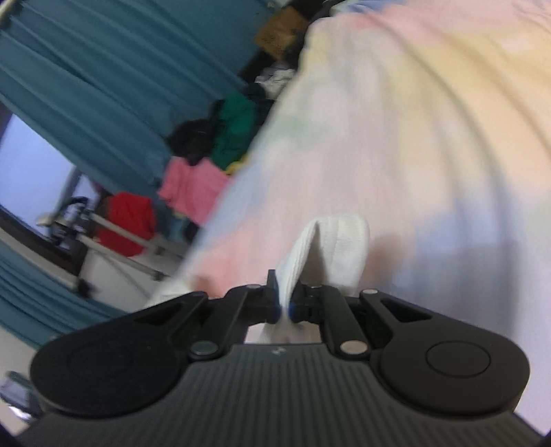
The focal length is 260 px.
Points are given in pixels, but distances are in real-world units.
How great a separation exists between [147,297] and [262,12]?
2066 mm

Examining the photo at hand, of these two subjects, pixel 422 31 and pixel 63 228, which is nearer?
pixel 422 31

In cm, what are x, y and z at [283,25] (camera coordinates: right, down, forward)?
(1.1, -104.4, 109.0)

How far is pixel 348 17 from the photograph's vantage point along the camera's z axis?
18.80 inches

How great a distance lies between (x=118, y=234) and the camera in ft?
3.450

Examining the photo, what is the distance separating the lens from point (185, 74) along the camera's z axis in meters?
1.197

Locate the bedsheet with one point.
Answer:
(413, 120)

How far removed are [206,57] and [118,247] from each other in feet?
3.709

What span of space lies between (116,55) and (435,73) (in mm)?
1521

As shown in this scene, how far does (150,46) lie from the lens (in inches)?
41.15

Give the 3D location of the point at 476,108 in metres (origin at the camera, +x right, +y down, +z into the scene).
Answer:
(0.206, -0.118, 0.194)

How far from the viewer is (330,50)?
45.8cm

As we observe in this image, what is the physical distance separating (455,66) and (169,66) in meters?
1.414

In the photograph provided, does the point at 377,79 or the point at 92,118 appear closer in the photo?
the point at 377,79

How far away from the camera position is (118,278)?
141.8cm

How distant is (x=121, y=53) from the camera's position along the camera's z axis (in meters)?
0.990

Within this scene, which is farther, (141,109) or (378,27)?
(141,109)

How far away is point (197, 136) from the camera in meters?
1.171
